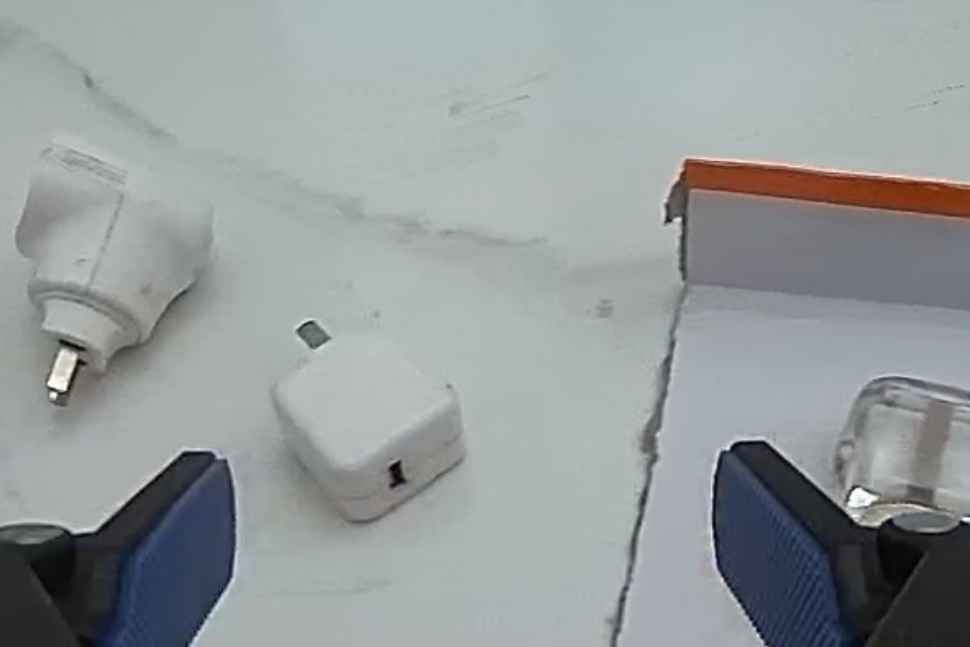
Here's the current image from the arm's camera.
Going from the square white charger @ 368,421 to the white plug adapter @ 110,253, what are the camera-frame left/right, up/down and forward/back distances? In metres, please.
left 0.080 m, up 0.041 m, forward 0.036 m

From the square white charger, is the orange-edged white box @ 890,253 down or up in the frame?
up

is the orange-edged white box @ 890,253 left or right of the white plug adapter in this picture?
right

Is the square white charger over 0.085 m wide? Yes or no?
no

